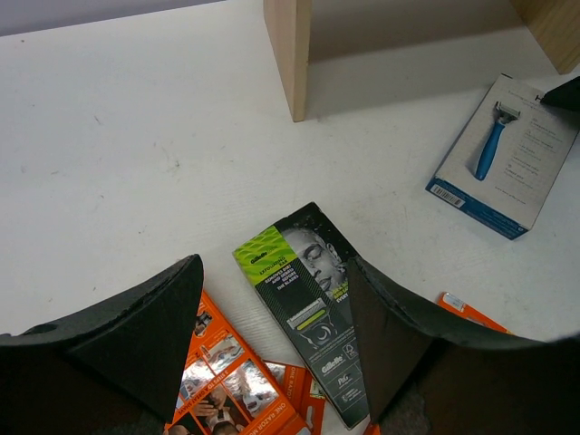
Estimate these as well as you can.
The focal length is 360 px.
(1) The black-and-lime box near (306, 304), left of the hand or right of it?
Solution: right
